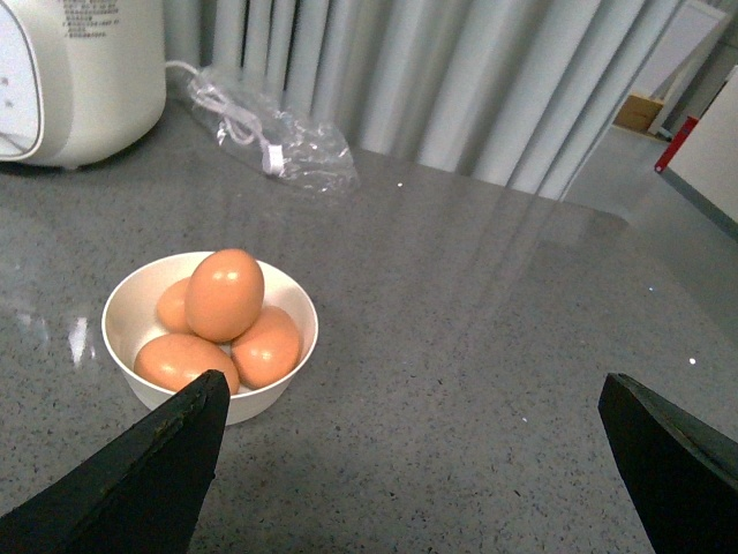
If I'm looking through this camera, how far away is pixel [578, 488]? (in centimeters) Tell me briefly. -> Pixel [578, 488] sits about 29.4cm away.
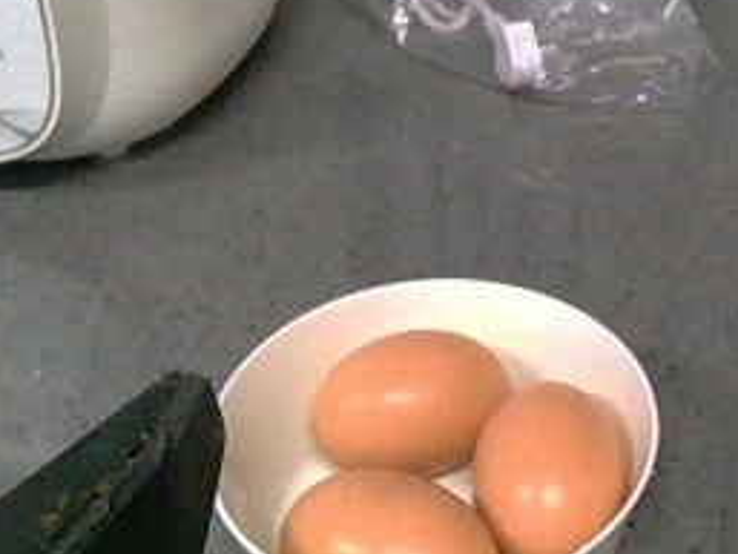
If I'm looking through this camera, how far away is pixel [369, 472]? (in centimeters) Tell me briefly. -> Pixel [369, 472] sits about 30.9cm away.
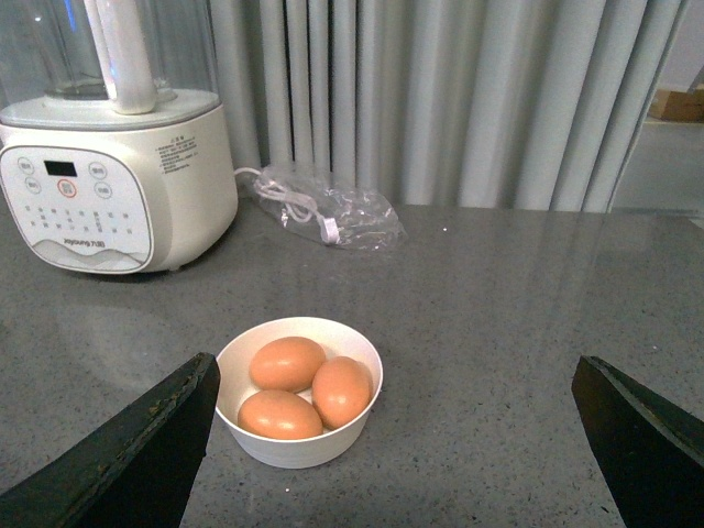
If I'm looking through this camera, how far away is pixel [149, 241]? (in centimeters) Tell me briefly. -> Pixel [149, 241] sits about 43.2cm away.
